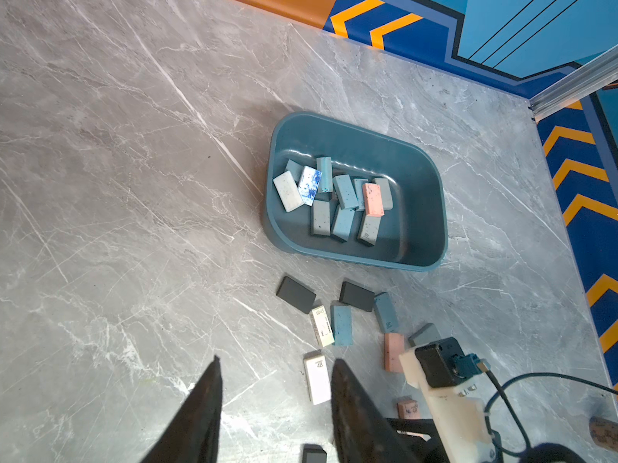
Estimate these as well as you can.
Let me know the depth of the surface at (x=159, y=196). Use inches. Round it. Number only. 11
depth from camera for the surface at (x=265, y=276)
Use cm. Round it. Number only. 31
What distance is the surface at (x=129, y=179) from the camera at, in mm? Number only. 272
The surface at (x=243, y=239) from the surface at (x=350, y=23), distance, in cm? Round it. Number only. 43
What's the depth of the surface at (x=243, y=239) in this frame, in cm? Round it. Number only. 31
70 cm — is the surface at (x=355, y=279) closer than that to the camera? Yes
